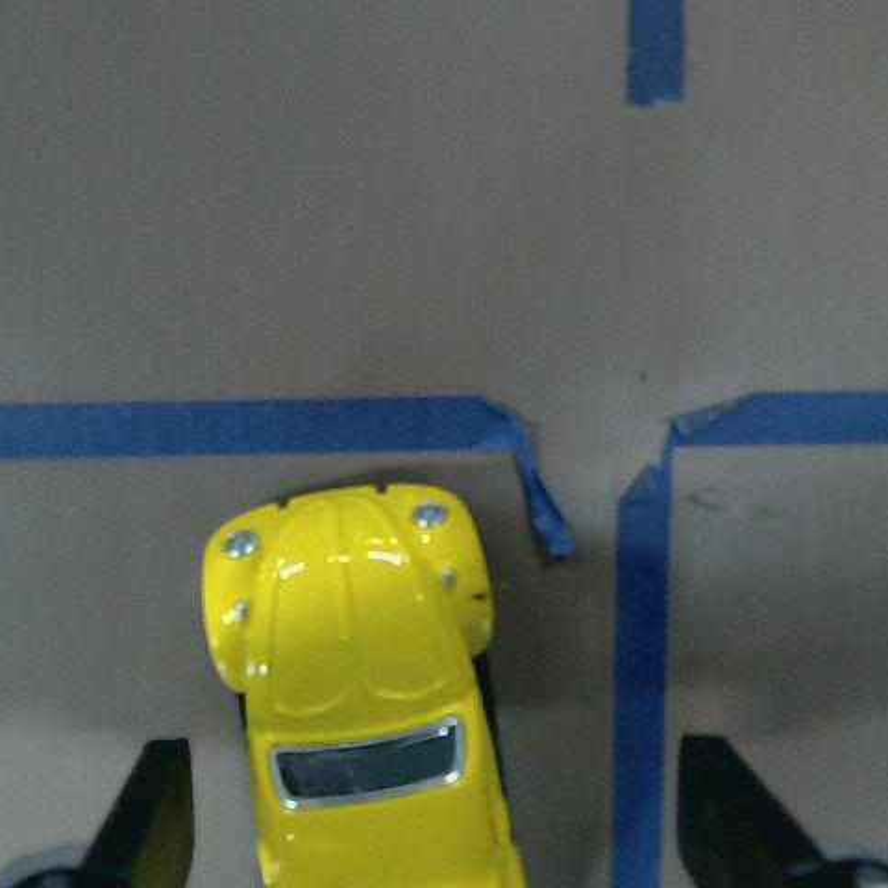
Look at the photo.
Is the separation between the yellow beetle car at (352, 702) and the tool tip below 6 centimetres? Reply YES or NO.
YES
